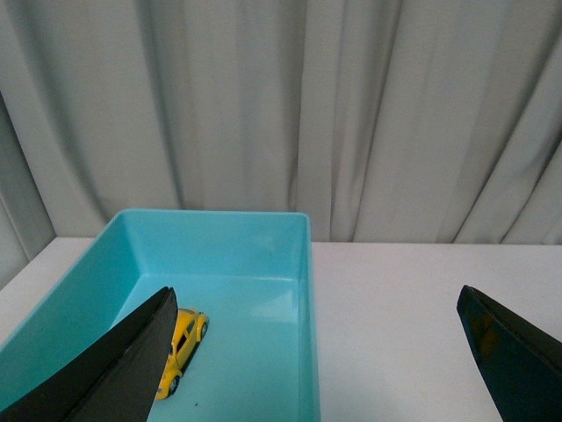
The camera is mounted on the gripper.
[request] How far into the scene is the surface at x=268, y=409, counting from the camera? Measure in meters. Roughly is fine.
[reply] 0.33 m.
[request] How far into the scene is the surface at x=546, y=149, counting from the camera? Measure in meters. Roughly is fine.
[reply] 0.43 m.
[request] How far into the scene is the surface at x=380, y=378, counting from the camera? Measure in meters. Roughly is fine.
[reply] 0.36 m.
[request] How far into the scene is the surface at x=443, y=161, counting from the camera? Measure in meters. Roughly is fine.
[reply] 0.44 m.
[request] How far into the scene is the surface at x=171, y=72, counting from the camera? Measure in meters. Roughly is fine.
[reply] 0.40 m.
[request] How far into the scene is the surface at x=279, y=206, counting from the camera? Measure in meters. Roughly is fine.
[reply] 0.49 m.
